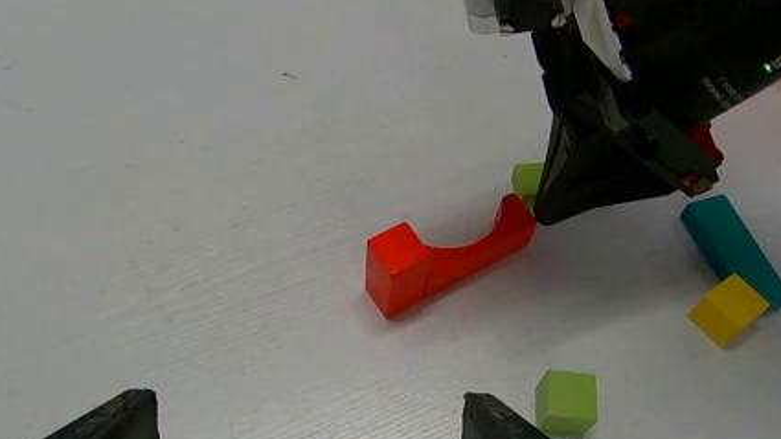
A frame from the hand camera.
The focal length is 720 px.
What's the distance to the yellow cube from the camera position?
39 cm

What direction, left or right, puts the gripper in line with the yellow cube?
Right

The block at x=568, y=393 is on the left or the right of the end effector?
Right

